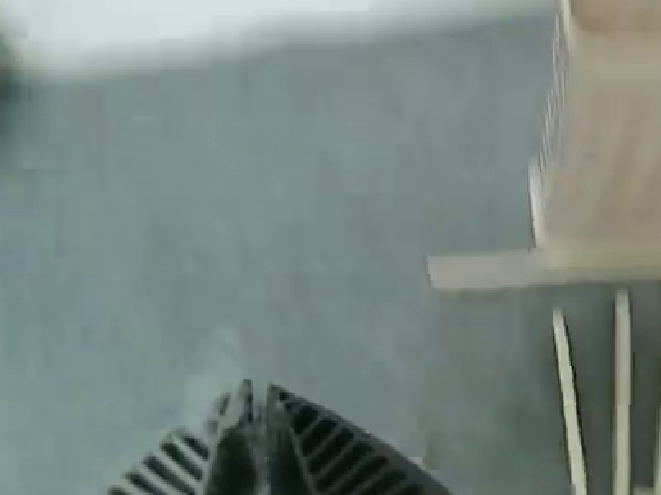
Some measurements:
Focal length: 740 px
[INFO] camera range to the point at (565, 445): 0.343 m
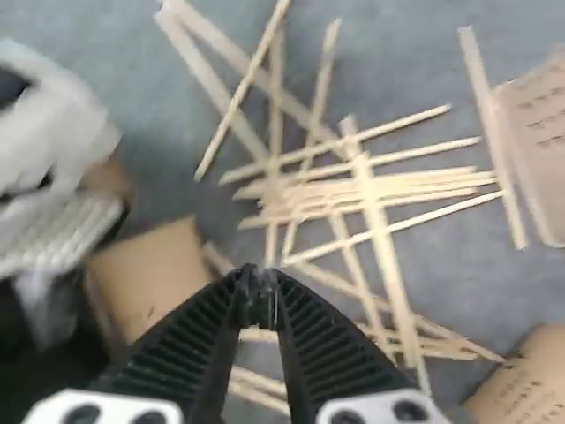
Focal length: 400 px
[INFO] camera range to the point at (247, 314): 0.119 m
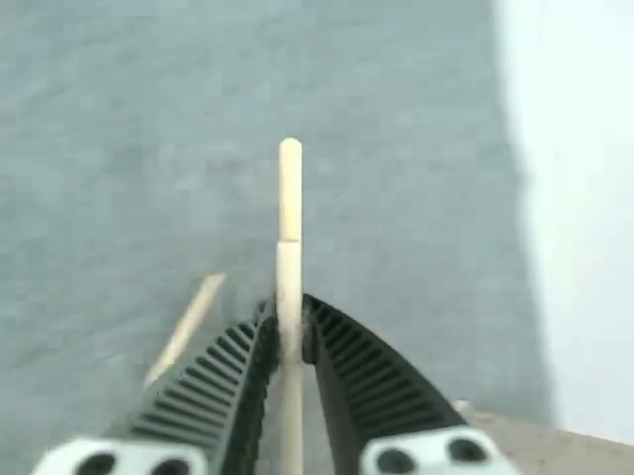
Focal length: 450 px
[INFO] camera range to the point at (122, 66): 0.195 m
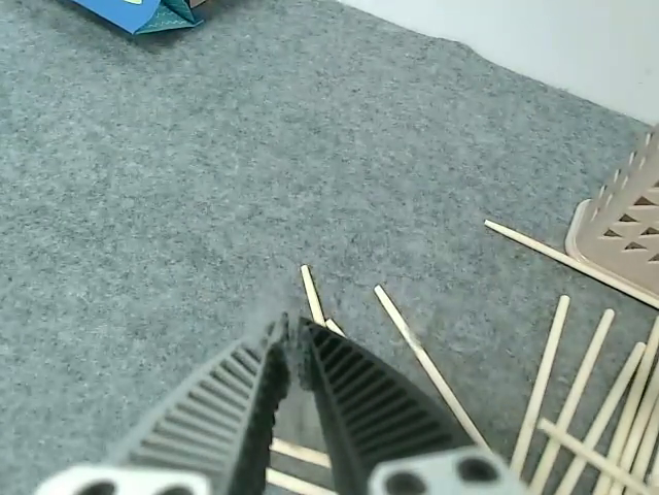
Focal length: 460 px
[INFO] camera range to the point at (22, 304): 0.251 m
